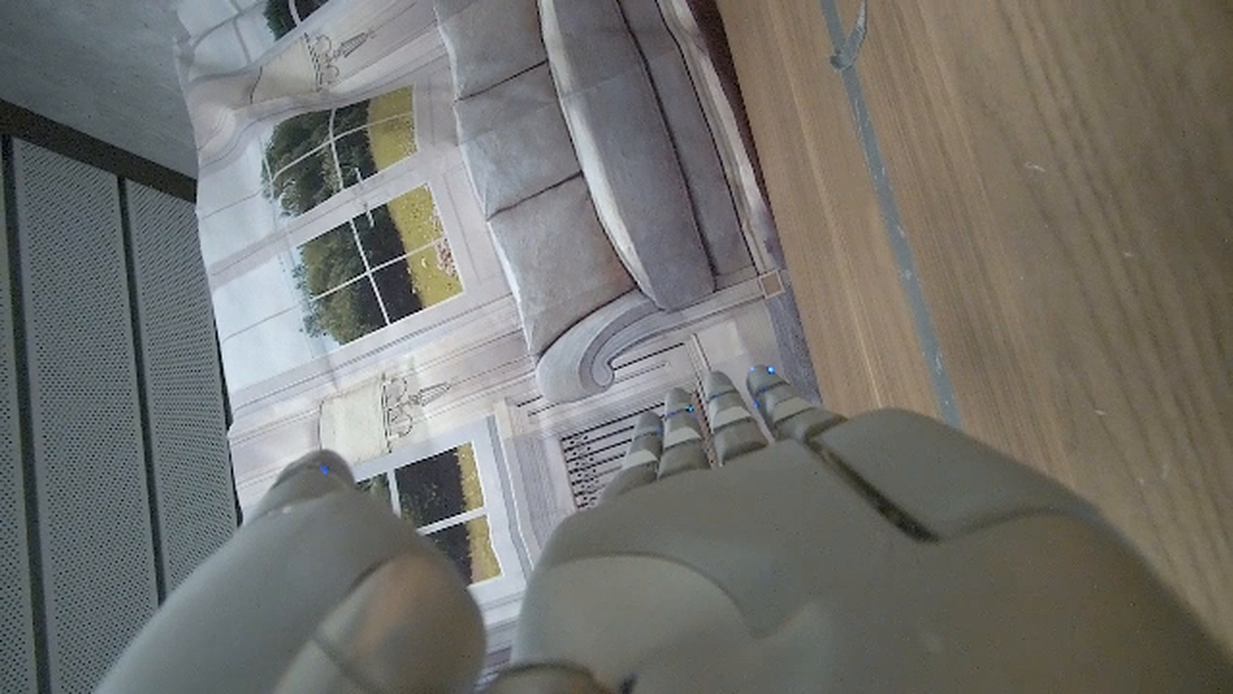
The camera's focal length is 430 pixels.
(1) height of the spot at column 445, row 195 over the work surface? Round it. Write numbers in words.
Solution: forty-one centimetres
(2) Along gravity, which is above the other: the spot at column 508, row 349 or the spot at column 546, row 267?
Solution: the spot at column 508, row 349
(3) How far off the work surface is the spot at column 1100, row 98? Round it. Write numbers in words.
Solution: zero centimetres
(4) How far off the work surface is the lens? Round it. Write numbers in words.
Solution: thirteen centimetres
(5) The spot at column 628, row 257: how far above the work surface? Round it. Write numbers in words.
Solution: eighteen centimetres
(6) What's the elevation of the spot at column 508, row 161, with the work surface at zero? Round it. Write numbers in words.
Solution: thirty-one centimetres
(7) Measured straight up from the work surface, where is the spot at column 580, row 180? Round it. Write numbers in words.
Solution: twenty-two centimetres
